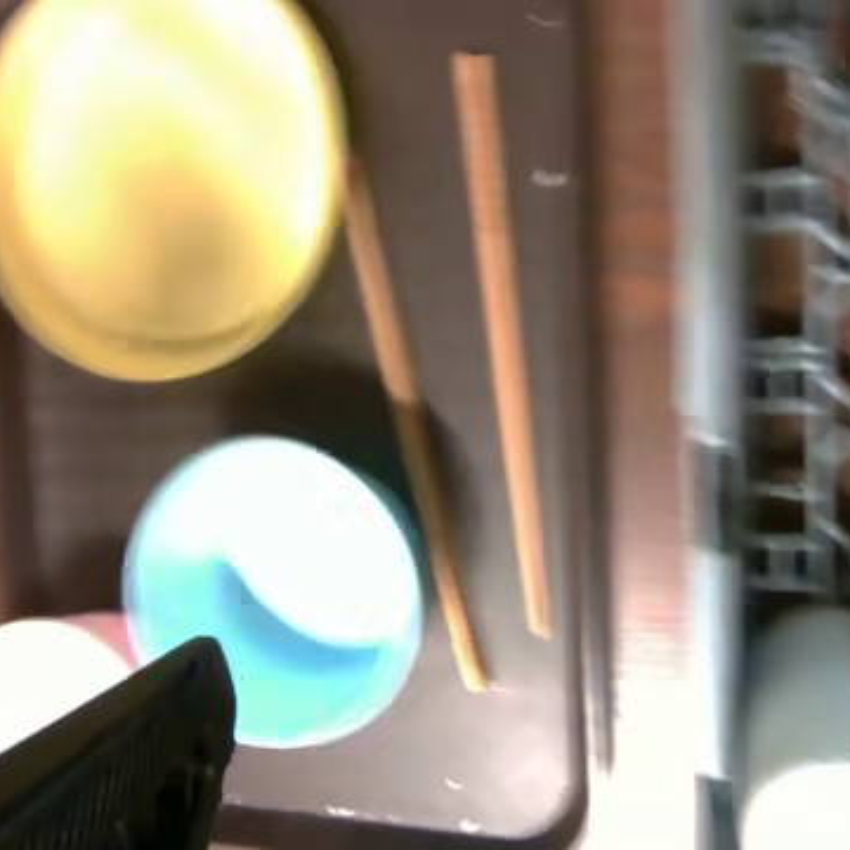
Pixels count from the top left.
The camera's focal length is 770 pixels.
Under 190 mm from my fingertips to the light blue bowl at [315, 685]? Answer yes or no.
No.

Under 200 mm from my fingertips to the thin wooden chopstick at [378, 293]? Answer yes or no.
No.

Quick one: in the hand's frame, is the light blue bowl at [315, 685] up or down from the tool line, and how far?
Down 176 mm.

